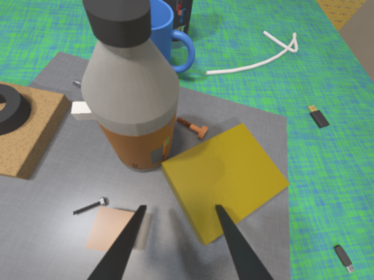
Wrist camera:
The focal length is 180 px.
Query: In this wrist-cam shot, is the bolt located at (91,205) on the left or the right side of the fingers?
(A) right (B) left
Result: (B) left
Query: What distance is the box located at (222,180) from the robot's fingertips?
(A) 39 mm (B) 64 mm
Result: (B) 64 mm
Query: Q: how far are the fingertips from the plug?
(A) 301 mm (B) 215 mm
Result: (B) 215 mm
